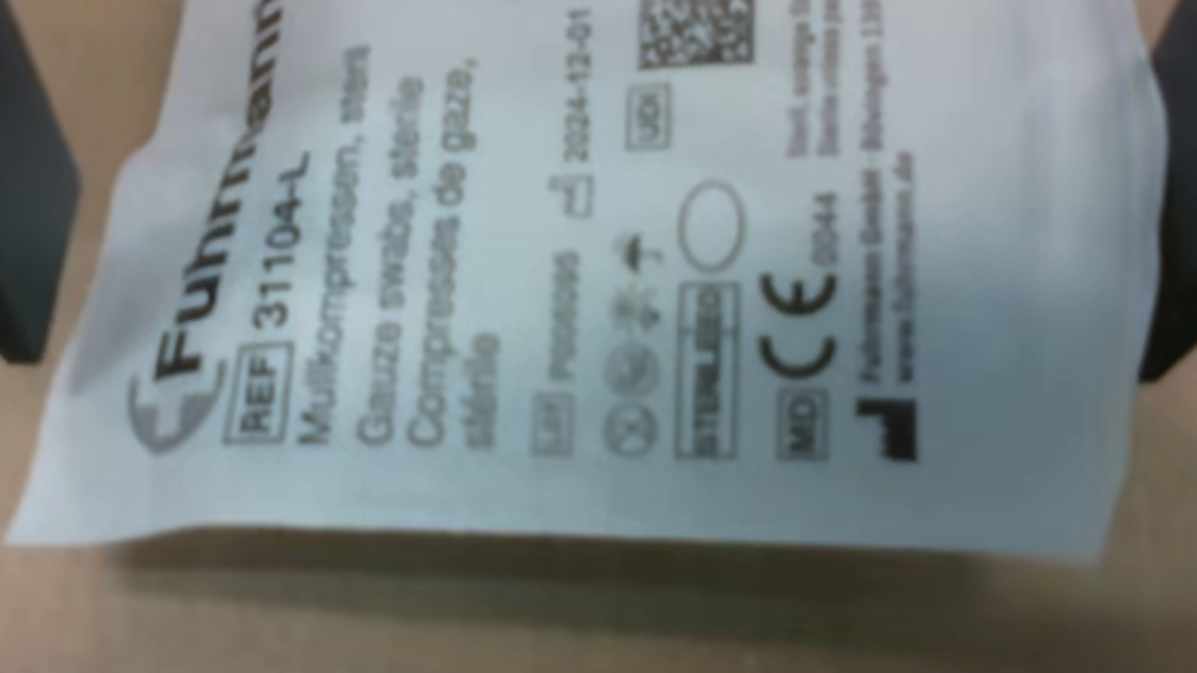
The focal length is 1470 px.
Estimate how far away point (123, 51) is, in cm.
15.3
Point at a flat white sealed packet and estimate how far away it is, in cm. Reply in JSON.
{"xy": [621, 168], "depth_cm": 10.7}
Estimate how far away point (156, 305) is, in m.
0.123
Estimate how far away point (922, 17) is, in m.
0.106
